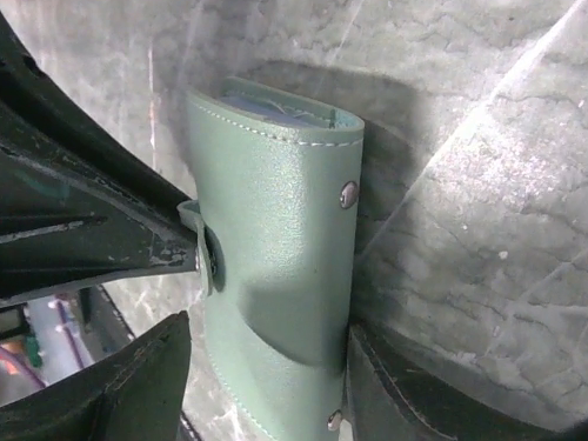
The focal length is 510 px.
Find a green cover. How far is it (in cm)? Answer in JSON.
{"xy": [276, 165], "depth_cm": 12.0}
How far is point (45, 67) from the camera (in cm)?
35.9
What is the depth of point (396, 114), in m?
0.118
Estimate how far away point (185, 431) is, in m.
0.332
